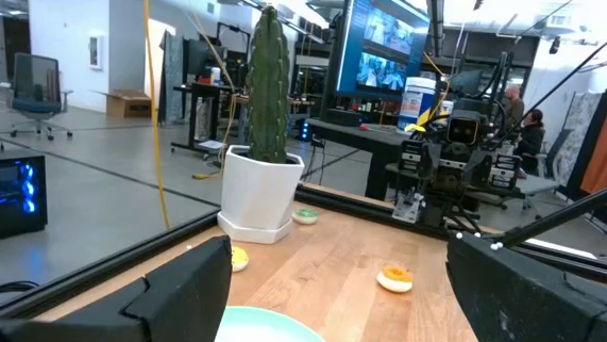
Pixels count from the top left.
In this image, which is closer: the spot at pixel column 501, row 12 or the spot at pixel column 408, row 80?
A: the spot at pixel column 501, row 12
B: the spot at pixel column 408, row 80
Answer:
B: the spot at pixel column 408, row 80
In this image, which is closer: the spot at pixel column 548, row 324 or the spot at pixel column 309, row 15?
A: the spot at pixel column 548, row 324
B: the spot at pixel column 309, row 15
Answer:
A: the spot at pixel column 548, row 324
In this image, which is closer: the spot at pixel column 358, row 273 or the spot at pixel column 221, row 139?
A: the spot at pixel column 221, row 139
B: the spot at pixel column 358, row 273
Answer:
B: the spot at pixel column 358, row 273
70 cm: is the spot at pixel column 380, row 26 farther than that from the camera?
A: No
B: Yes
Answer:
B: Yes
